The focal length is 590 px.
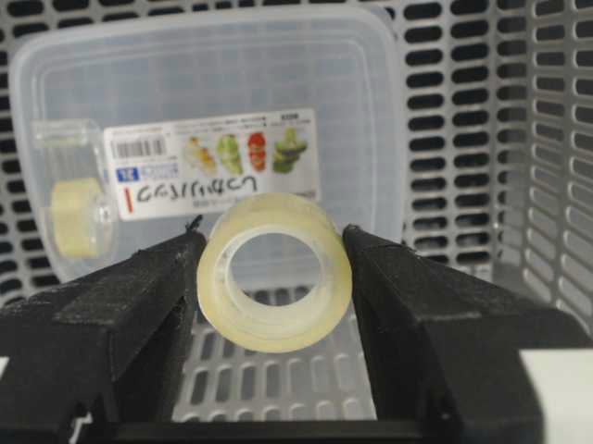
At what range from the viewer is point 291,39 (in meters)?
0.310

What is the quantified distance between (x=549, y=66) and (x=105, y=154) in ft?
0.855

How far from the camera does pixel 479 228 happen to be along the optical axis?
0.412 m

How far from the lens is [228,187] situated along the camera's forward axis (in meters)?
0.331

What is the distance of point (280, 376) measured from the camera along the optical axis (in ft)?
1.216

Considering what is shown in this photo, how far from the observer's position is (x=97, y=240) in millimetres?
305

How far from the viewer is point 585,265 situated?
32.0 centimetres

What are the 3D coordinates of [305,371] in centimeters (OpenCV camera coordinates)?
(1.2, 9.6, 36.9)

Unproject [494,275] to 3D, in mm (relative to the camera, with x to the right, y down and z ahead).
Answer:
(150, 41, 423)

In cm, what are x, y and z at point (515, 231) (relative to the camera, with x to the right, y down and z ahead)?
(15.7, 0.9, 40.2)

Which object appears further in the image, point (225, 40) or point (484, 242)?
point (484, 242)

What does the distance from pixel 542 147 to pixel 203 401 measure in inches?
10.32

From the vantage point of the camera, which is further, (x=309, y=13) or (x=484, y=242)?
(x=484, y=242)

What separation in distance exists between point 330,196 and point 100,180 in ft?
0.416

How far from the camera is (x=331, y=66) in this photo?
12.37 inches

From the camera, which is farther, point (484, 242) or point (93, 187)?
point (484, 242)

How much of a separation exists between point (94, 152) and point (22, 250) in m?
0.143

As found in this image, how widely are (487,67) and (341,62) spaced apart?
0.385 ft

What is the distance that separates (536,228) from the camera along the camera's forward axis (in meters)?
0.379

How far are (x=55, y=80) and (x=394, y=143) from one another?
186mm

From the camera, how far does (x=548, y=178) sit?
1.190 ft
